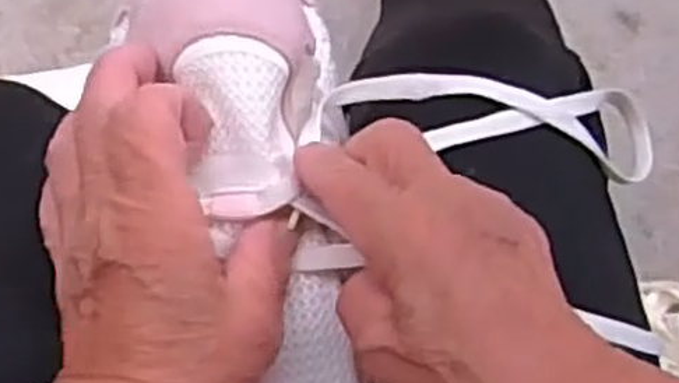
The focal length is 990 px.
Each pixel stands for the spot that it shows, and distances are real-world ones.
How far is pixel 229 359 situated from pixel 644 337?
184 mm

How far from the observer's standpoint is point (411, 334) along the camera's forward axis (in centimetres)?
28.9

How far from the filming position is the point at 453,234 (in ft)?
0.965

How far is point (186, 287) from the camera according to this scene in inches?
11.89

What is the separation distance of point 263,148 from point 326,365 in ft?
0.263

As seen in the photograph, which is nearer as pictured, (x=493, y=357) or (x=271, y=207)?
(x=493, y=357)

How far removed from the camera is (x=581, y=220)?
407 millimetres

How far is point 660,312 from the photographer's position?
759 millimetres

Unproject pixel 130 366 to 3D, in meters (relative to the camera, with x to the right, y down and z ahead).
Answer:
(-0.062, 0.052, 0.296)

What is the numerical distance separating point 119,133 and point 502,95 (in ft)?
0.491

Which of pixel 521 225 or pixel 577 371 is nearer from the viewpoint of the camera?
pixel 577 371

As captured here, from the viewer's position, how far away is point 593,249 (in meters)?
0.408

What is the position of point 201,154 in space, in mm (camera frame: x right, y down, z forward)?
(-48, -13, 352)

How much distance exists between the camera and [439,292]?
288 mm

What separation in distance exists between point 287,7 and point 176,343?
0.433ft

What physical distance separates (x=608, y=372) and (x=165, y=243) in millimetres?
137

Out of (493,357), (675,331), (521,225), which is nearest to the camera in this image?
(493,357)

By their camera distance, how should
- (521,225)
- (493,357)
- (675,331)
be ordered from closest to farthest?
(493,357) < (521,225) < (675,331)

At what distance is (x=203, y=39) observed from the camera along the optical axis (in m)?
0.347

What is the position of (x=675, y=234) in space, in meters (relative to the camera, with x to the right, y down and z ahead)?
(0.274, 0.035, 0.799)

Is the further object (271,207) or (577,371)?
(271,207)

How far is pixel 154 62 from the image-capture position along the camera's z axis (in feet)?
1.171

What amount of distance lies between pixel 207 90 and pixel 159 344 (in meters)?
0.098
